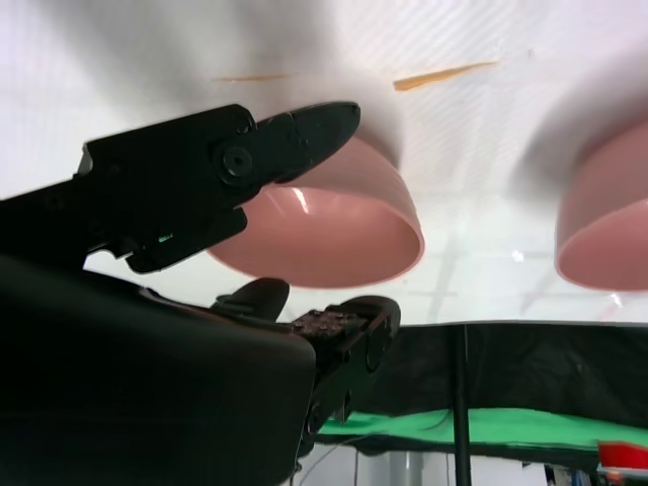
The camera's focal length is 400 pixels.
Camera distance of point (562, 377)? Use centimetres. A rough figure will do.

It's roughly 68 centimetres from the lens.

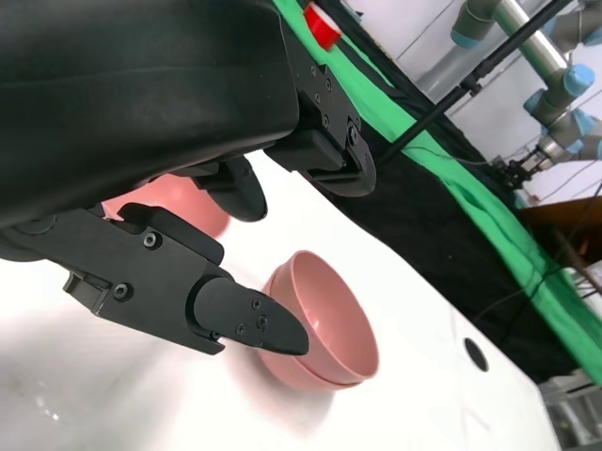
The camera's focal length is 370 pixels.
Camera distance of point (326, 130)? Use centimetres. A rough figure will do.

It's roughly 12 centimetres from the lens.

